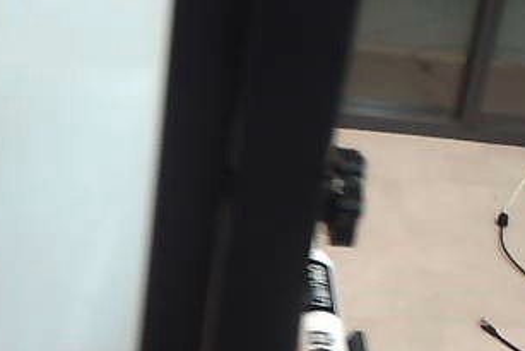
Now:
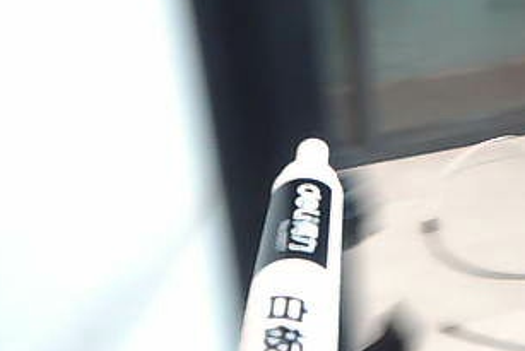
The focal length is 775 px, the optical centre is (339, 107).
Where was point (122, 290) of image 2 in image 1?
[35, 207]
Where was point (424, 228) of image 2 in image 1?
[495, 220]
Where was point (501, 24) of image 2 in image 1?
out of view
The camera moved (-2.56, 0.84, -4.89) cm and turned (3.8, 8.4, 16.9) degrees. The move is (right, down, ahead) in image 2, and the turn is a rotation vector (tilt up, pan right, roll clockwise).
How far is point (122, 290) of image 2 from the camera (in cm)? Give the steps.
In image 1: (35, 207)
Lens distortion: small
Without the rotation = (35, 207) rotated by (-3.8, -8.4, -16.9) degrees = (-54, 377)
Shift in x = -54 − 122 = -176 px
Pixels from centre = -54 − 339 = -393 px
Depth = (focal length × move right − pixels from centre × move ahead) ÷ shift = (775 × (-2.56) − (-393) × (-4.89)) ÷ (-176) = (-1984 − 1921.77) ÷ (-176) = -3905.77 ÷ (-176) = 22.2 cm
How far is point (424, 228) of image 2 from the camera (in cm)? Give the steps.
In image 1: (495, 220)
Lens distortion: small
Without the rotation = (495, 220) rotated by (-3.8, -8.4, -16.9) degrees = (415, 236)
Shift in x = 415 − 424 = -9 px, too small to triangulate
Depth by eye ≈ 220.5 cm
